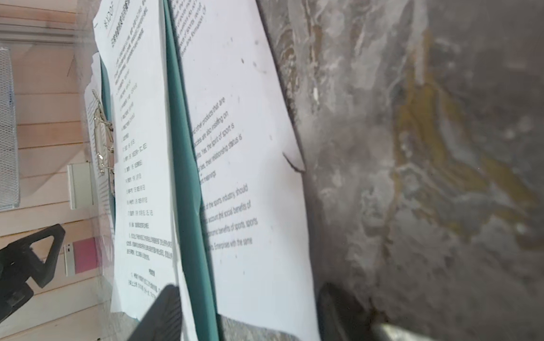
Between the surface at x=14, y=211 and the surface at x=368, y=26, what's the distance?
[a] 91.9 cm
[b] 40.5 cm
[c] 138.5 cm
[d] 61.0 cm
a
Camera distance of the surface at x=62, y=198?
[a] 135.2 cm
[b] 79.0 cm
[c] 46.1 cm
b
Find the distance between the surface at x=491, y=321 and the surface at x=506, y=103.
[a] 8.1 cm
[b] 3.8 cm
b
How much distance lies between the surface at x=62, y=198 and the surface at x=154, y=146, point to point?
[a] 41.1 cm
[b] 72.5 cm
b
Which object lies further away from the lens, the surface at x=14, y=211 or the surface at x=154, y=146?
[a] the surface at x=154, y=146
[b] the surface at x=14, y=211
b
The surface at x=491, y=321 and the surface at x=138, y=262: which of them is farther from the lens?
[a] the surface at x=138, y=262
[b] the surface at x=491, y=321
a
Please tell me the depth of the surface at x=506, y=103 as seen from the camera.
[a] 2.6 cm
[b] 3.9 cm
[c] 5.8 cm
c
